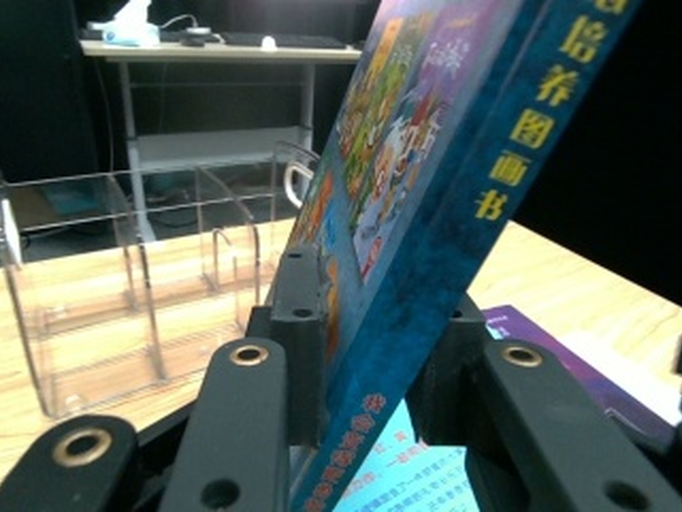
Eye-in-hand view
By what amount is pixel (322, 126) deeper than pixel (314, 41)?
2.3 ft
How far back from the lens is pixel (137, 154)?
5.7 ft
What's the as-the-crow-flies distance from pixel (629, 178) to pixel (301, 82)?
4.3 ft
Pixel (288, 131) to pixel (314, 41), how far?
1.6 ft
